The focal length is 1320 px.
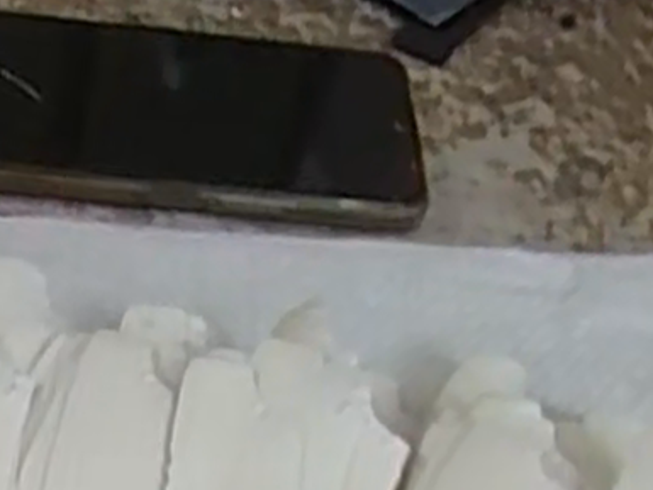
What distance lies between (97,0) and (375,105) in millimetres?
109

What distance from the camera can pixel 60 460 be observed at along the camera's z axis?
0.910 ft

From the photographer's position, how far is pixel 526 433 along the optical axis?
30.1cm

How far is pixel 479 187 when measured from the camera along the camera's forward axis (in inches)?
16.61

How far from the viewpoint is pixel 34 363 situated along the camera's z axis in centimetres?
29.4

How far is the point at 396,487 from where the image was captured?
0.284m

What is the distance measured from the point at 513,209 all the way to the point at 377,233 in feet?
0.174

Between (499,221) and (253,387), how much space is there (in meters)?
0.143

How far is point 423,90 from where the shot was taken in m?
0.454

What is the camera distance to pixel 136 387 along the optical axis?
290mm

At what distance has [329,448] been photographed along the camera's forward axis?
284mm

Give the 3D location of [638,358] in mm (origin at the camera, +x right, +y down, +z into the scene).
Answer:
(84, 31, 377)

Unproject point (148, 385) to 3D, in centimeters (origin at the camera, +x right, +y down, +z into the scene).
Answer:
(-3.9, 3.1, 28.9)

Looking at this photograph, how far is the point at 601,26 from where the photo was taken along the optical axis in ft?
1.645

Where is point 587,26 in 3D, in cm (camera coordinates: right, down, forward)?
(9.2, -7.8, 49.9)
